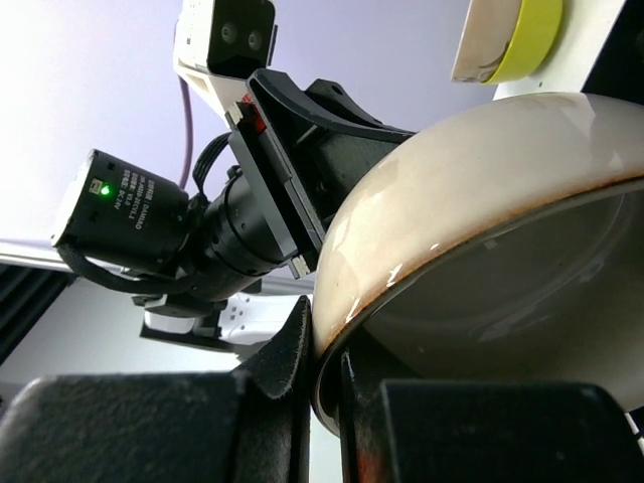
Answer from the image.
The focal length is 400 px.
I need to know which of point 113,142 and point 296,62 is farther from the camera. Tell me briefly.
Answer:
Comparing point 296,62 and point 113,142, the more distant object is point 113,142.
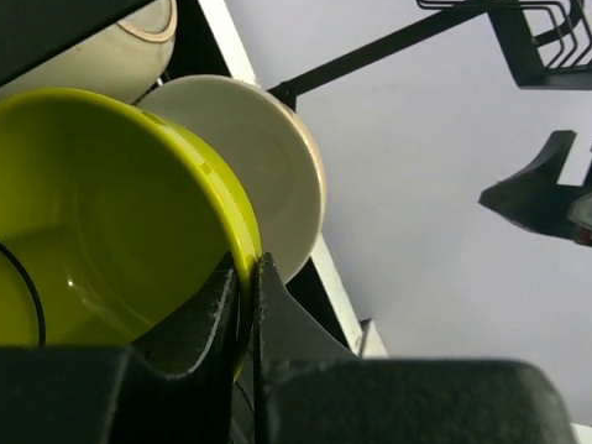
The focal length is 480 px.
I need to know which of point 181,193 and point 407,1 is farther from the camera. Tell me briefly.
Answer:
Comparing point 407,1 and point 181,193, the more distant object is point 407,1.
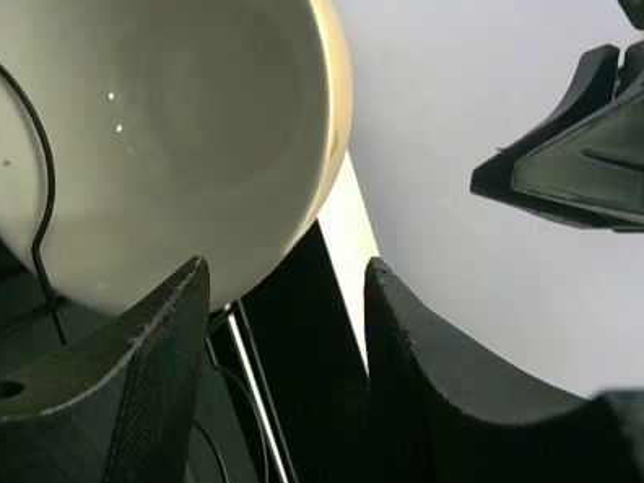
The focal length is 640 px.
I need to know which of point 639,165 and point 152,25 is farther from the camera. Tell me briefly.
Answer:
Comparing point 152,25 and point 639,165, the more distant object is point 639,165.
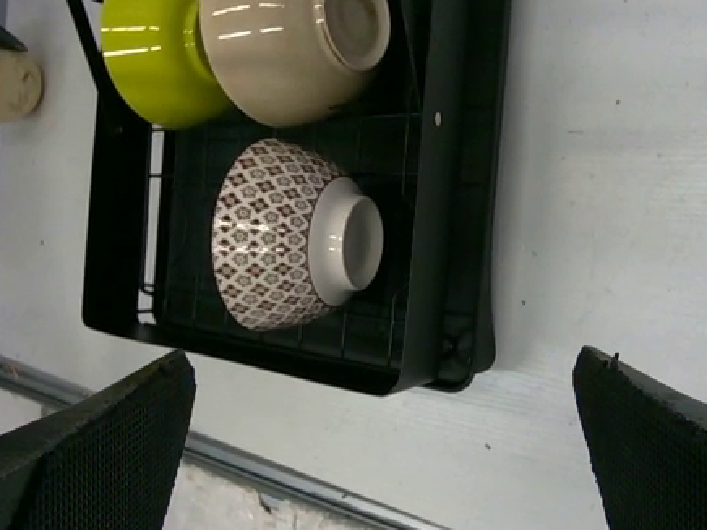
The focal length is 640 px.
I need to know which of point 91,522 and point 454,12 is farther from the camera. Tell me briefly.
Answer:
Comparing point 454,12 and point 91,522, the more distant object is point 454,12.
